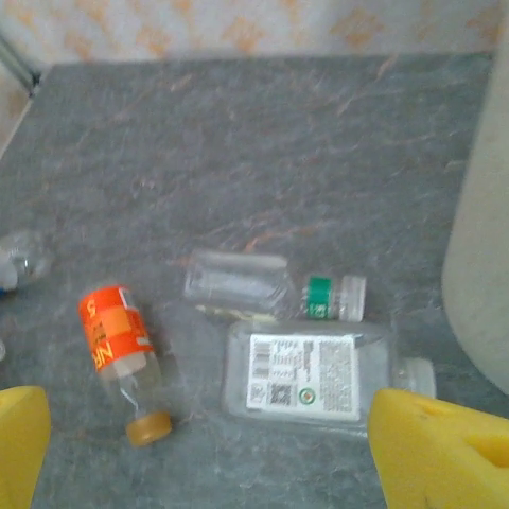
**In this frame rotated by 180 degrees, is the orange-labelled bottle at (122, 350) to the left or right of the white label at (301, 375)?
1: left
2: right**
2

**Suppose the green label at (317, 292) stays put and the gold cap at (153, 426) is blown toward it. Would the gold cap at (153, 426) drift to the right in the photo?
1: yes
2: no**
1

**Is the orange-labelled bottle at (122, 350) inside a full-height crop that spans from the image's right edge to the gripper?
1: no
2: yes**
1

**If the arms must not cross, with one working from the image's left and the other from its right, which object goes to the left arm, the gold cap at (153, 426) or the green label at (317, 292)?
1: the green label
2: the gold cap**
2

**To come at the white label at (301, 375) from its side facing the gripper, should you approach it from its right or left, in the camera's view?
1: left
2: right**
1

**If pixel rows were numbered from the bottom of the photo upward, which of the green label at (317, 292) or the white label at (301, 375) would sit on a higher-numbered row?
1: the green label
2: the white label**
1

